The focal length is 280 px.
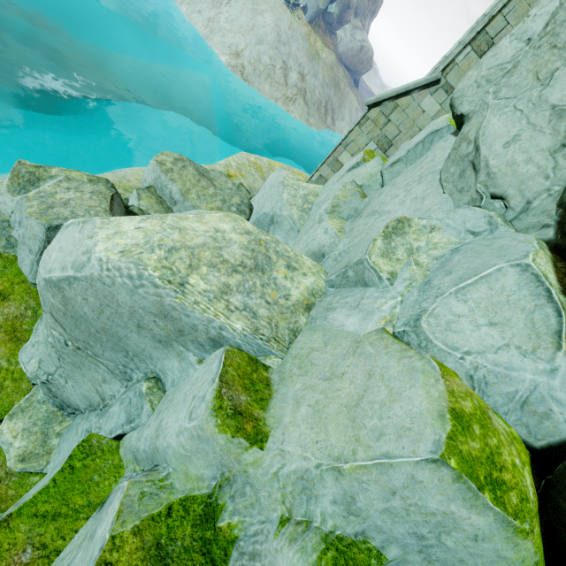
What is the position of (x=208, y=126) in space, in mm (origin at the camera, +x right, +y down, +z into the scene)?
(-7183, -15089, 27203)

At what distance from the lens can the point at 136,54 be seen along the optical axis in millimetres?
24109

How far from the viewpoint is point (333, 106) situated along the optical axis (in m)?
38.0

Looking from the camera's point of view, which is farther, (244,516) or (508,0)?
(508,0)

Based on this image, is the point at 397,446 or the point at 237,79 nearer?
the point at 397,446

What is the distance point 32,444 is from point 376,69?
9192 cm

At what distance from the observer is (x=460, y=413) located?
66.3 inches

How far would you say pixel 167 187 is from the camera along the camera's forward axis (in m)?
8.42

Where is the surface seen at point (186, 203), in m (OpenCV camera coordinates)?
(-2.92, -2.38, 8.52)

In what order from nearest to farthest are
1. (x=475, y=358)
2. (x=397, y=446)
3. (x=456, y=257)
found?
(x=397, y=446) → (x=475, y=358) → (x=456, y=257)

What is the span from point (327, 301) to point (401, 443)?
73.4 inches

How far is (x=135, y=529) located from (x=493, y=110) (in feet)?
18.9

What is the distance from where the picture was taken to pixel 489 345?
7.22 feet

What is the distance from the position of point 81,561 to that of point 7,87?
24804 millimetres

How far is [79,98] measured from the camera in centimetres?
1938

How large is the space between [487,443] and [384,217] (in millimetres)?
4112

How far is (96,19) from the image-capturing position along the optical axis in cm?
2359

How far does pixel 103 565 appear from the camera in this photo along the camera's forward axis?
194 centimetres

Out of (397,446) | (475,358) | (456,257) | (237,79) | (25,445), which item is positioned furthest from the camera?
(237,79)

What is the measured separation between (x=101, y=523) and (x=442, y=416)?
278 cm

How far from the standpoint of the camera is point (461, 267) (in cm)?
263

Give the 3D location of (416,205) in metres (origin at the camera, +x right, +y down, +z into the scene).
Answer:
(2.15, -1.24, 4.54)

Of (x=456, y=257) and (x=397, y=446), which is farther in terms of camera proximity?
(x=456, y=257)
